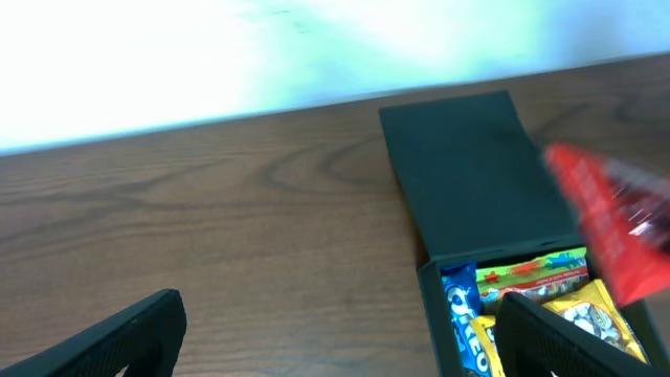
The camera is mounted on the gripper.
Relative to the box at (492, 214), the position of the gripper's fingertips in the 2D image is lower.
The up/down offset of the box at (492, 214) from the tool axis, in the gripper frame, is 12.2 centimetres down.
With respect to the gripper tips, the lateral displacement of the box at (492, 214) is 17.5 centimetres right.
